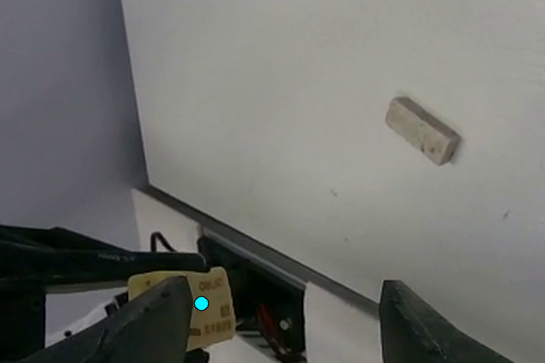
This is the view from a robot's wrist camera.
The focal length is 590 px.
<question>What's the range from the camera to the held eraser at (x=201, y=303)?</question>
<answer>About 16.2 cm from the camera.</answer>
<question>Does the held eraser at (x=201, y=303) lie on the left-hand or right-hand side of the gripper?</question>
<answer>I'm going with left.</answer>
